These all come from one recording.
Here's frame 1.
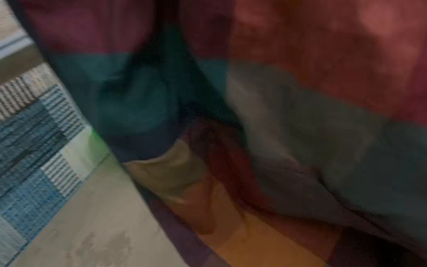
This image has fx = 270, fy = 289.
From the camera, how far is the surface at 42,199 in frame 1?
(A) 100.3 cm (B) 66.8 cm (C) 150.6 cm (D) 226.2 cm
B

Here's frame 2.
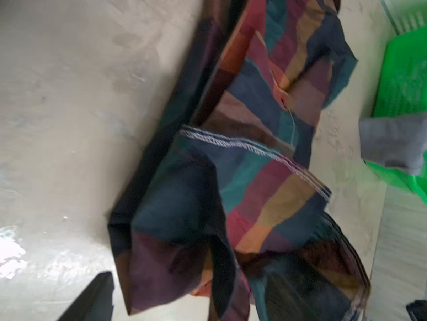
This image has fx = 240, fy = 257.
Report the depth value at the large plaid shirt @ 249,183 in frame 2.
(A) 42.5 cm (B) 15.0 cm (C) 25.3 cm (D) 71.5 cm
C

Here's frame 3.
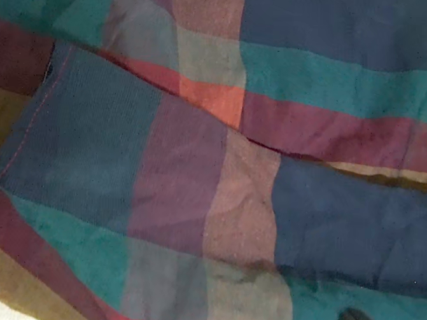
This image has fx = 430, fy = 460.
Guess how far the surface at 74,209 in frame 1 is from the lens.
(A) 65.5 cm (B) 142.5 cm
A

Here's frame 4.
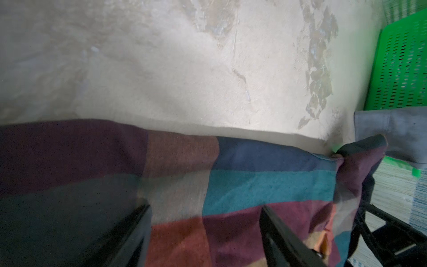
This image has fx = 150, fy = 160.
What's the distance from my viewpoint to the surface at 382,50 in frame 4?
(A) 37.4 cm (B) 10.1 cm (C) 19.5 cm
A

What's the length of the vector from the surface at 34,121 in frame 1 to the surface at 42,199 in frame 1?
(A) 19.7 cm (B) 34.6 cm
A

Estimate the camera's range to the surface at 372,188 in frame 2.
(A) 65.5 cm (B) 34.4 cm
A

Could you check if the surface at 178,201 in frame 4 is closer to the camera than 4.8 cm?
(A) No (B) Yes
A

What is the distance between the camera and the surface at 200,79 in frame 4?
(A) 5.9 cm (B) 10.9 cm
B

